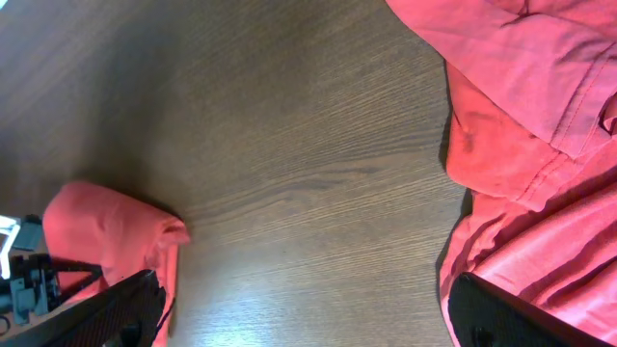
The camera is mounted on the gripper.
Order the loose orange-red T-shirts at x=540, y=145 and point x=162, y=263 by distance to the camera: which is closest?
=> The loose orange-red T-shirts at x=540, y=145, by the look of it.
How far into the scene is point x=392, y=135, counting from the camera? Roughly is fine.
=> Close to 284 mm.
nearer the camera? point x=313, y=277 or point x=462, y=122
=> The closer one is point x=462, y=122.
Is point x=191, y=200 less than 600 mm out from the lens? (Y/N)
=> Y
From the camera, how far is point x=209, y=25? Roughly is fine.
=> Close to 340 mm.
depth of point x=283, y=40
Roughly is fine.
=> The camera is 309 mm from point x=283, y=40.
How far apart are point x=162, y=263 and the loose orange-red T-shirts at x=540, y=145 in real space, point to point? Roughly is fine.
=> About 429 mm.
